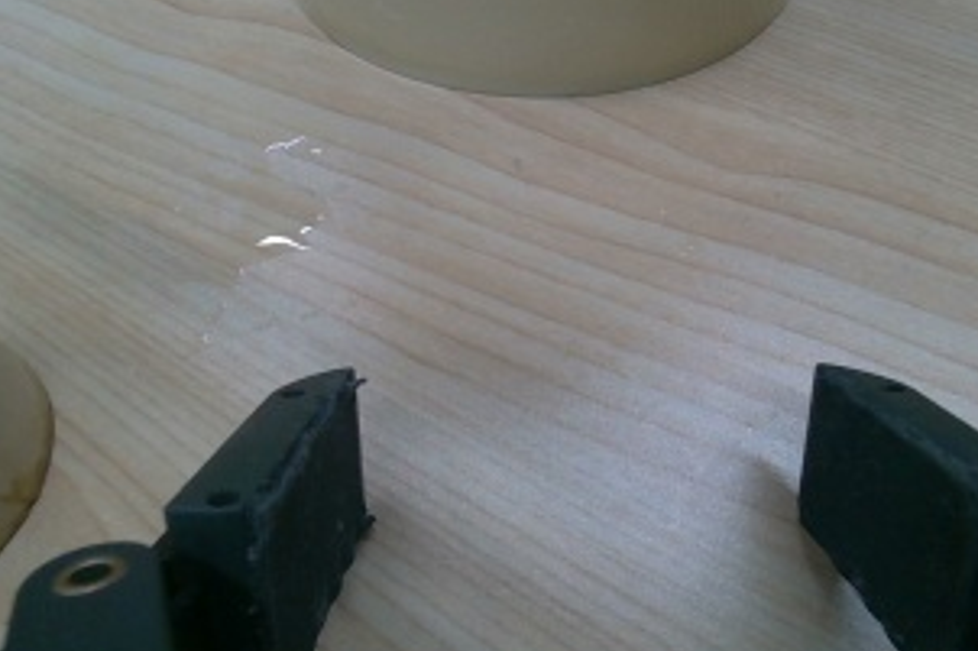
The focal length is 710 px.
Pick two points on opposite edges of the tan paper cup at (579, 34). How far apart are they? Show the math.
Real span ≈ 9.7 cm
Opposite edges: (328, 34), (756, 34)
Span in pixels = 756 - 328 = 428 px
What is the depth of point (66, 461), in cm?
11.0
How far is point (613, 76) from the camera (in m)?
0.15
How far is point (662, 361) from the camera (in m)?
0.12
